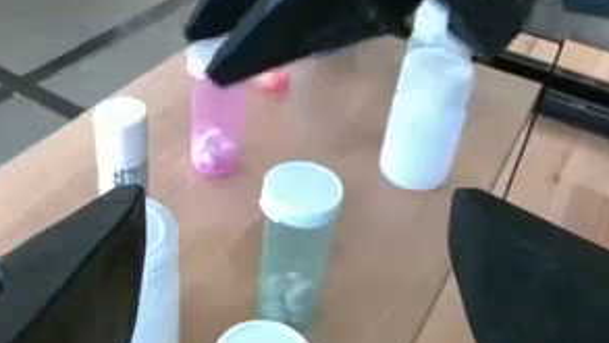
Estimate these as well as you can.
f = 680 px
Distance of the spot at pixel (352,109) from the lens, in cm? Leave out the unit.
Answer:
37.7
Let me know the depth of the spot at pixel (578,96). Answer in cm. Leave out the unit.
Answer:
68.7
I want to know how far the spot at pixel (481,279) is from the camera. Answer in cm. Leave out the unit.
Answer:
9.9
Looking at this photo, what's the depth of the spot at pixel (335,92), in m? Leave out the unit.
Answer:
0.389
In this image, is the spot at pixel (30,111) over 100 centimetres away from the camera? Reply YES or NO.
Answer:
YES
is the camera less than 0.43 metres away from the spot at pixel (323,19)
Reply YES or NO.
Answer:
YES
